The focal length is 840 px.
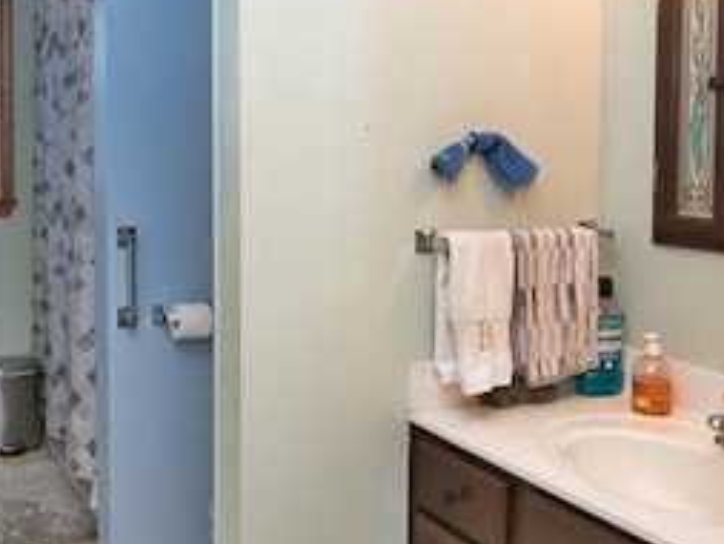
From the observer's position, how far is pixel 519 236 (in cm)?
190

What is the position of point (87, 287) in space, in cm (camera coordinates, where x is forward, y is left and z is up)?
(292, 99, -5)

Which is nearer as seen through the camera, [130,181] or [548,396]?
[548,396]

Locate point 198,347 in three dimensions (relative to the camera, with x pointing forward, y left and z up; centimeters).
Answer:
(263, 52, -23)

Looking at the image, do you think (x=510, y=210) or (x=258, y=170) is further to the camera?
(x=510, y=210)

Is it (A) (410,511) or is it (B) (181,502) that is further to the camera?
(B) (181,502)

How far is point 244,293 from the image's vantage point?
1700 millimetres

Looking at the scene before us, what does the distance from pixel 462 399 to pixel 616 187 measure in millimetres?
640

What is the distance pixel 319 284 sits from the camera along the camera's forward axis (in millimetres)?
1777

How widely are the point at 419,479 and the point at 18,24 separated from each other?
3.04 meters

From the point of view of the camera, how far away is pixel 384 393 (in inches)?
74.9

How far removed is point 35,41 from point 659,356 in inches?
122

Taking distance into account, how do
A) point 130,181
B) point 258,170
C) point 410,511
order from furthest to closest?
1. point 130,181
2. point 410,511
3. point 258,170

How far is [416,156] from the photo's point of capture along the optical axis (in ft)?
6.05

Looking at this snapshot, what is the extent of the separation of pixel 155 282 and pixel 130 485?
623 millimetres

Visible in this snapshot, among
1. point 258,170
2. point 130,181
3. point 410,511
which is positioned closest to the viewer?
point 258,170

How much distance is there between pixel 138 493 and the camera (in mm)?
2608

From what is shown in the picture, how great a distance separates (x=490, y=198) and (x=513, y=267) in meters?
0.19

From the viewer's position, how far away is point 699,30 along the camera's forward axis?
188cm

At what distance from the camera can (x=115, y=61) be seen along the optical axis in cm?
237

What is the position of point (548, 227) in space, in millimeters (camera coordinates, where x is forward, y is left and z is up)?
(2042, -425, 115)

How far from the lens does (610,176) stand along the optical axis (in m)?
2.12

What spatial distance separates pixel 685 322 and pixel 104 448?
5.50 ft
